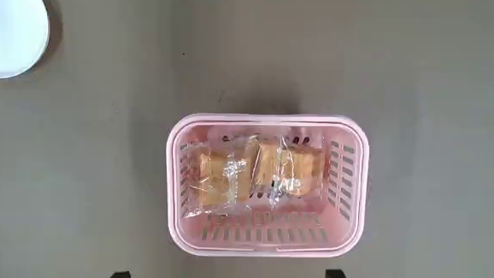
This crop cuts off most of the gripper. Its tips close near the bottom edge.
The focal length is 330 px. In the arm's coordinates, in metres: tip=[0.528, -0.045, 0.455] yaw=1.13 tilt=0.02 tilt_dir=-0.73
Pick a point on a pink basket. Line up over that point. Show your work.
Pink basket: pixel (323, 227)
Spot straight below the gripper: (246, 162)
Error right in the picture ≈ 0.112 m
Error up in the picture ≈ -0.096 m
Picture right, in the arm's axes = (cos(yaw), sin(yaw)) = (cos(1.13), sin(1.13)) = (0.427, 0.904)
Picture up, in the arm's axes = (-sin(yaw), cos(yaw)) = (-0.904, 0.427)
Move = error right × picture right + error up × picture up = 0.112 × (0.427, 0.904) + (-0.096) × (-0.904, 0.427) = (0.135, 0.060) m
New position = tip + move = (0.528, -0.045) + (0.135, 0.060) = (0.663, 0.015) m
Length of the move = √(0.135² + 0.060²) = 0.148 m
Lined up already (within 0.02 m)? 0.148 ≥ 0.02, so no
